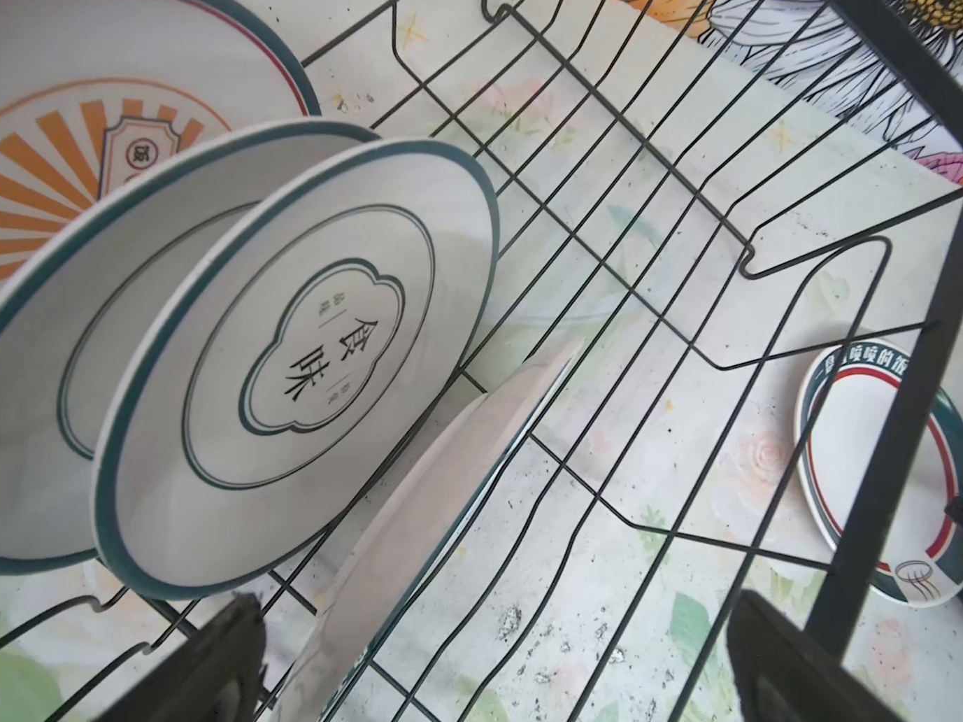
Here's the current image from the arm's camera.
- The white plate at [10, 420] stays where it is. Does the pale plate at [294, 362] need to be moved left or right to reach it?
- Left
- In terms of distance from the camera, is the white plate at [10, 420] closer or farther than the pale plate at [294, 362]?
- Closer
